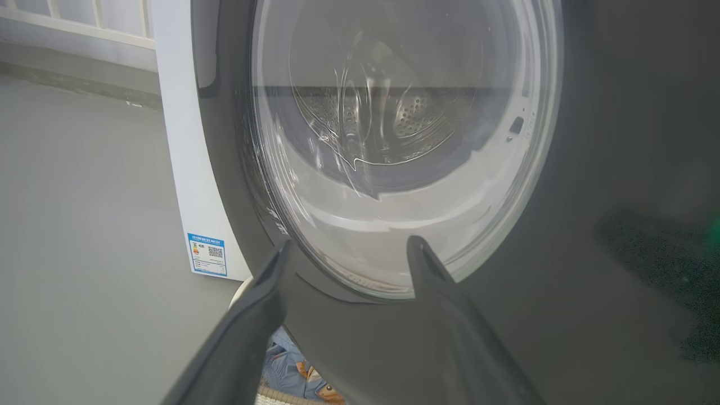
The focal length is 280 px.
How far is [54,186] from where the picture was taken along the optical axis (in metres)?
0.671

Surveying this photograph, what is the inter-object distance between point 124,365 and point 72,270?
9.60 inches

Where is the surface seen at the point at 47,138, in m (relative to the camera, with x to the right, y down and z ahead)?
(-0.955, -0.171, 0.805)

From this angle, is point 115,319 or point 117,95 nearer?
point 115,319

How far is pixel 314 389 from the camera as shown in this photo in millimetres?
430

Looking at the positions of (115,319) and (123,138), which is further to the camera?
(123,138)

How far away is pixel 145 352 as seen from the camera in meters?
0.446

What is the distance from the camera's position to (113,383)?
0.402 metres

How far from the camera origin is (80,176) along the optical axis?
721 mm

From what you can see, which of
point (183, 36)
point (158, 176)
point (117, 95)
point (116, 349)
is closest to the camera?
point (183, 36)

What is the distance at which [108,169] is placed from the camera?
0.766 metres

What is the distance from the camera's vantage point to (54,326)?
0.437 m

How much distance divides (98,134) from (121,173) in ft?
0.832

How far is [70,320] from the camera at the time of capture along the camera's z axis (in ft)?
1.477

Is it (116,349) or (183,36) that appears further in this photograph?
(116,349)

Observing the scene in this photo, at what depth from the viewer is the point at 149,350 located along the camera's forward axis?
17.71 inches

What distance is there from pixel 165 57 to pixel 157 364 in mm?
467

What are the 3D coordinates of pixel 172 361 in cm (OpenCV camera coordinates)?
(-30.8, 27.8, 44.6)

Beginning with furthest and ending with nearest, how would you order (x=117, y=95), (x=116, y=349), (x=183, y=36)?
(x=117, y=95) → (x=116, y=349) → (x=183, y=36)

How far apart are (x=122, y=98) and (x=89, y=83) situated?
4.52 inches

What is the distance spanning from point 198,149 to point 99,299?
36.8 cm

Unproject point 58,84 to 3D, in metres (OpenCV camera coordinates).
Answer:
(-1.146, -0.420, 1.000)

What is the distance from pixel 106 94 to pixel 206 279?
39.19 inches
